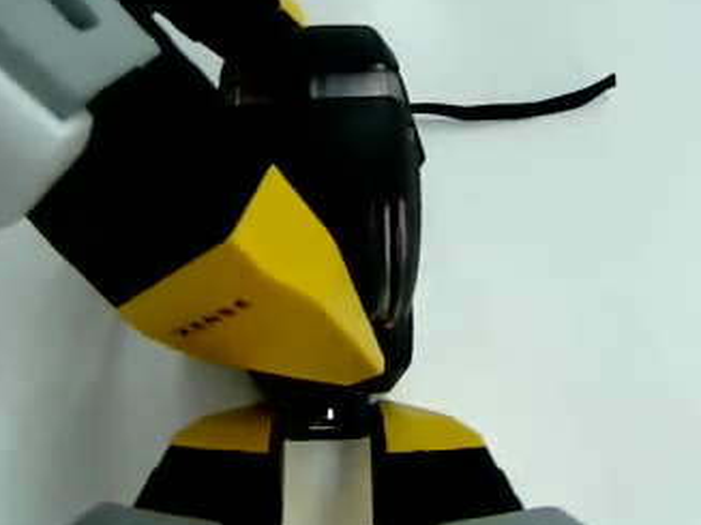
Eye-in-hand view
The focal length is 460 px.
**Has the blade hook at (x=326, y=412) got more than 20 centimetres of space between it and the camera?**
no

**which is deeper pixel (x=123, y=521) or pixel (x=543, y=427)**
pixel (x=543, y=427)

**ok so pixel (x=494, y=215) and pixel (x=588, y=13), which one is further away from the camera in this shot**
pixel (x=588, y=13)

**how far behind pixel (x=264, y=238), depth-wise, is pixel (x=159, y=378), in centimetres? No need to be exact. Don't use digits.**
eight centimetres

